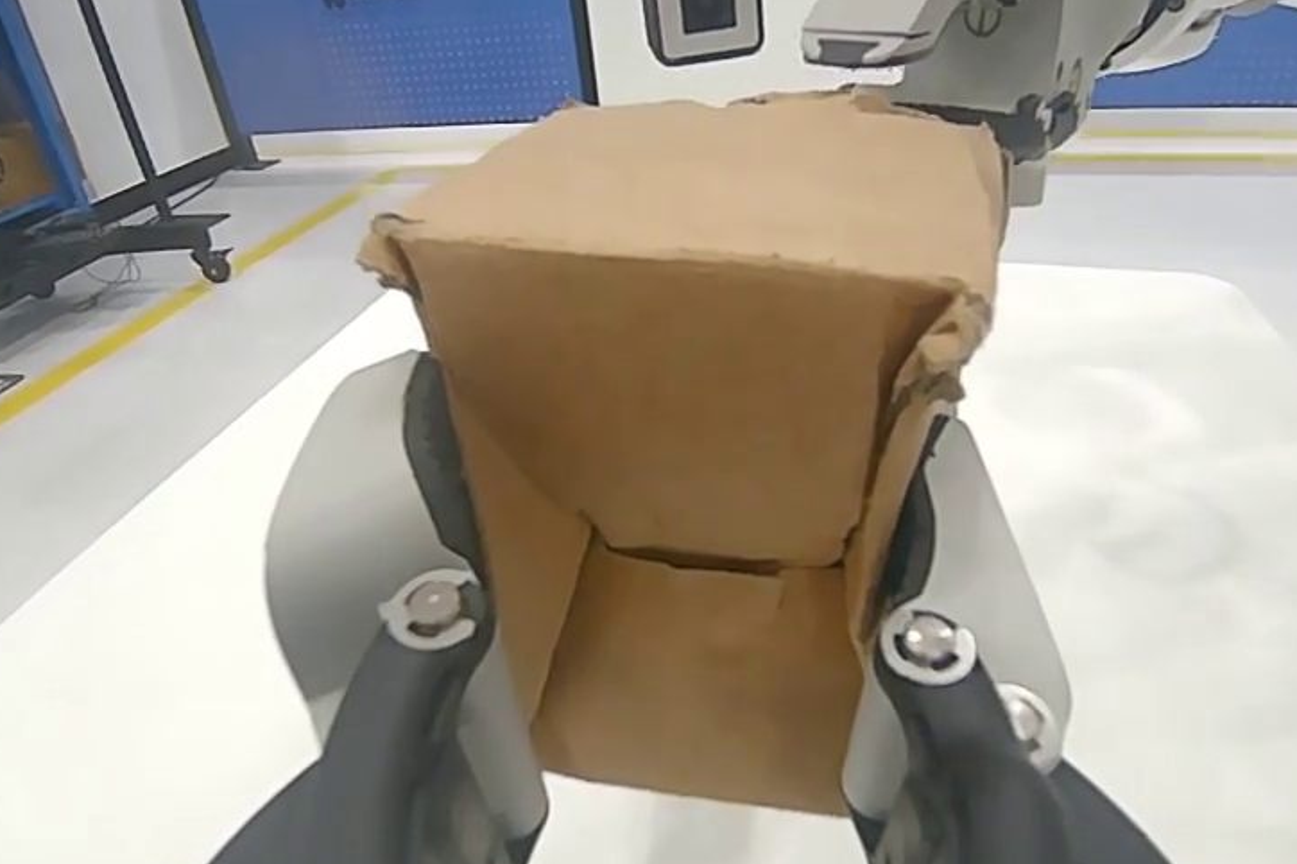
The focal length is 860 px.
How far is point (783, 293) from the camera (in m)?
0.10
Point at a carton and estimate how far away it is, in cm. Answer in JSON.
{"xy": [697, 287], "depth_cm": 10.0}
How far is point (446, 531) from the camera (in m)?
0.10
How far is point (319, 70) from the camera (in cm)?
317.4
